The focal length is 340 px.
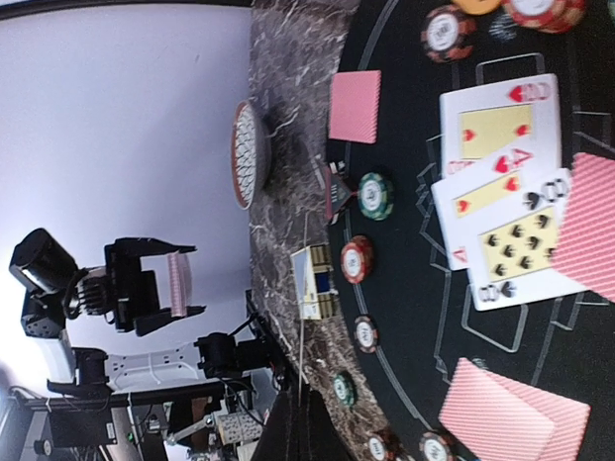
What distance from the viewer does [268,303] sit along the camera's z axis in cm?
66.7

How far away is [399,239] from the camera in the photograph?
27.6 centimetres

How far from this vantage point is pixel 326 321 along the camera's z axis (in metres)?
0.425

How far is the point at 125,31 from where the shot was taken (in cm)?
58.3

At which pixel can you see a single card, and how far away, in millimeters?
(355, 107), 318 millimeters

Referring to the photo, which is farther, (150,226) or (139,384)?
(150,226)

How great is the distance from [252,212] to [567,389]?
2.164 feet

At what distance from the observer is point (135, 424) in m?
0.897

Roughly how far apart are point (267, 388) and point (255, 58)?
73.3 cm

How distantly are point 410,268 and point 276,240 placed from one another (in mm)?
348

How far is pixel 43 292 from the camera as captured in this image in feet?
1.048

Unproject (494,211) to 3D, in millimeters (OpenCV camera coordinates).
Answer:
(114, -12, 185)

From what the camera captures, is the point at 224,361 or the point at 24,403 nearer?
the point at 224,361

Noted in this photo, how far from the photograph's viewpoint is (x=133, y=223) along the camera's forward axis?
0.704 m

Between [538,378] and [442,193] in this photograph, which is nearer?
[538,378]

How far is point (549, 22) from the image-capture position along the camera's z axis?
0.387 ft

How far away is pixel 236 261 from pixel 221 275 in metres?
0.051

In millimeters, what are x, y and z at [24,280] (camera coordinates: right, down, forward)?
(-328, 58, 295)
